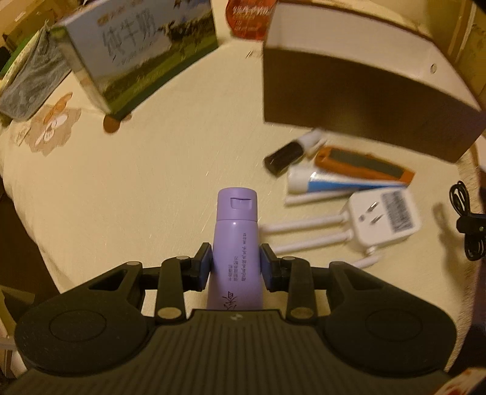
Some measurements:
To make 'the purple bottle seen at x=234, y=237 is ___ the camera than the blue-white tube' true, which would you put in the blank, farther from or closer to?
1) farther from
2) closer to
2) closer to
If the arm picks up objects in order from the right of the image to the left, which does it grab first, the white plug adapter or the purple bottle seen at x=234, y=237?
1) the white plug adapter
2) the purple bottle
1) the white plug adapter
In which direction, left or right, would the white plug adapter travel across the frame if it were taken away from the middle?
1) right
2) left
1) right
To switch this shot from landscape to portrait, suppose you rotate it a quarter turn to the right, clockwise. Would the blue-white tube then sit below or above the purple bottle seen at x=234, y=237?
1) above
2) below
2) below
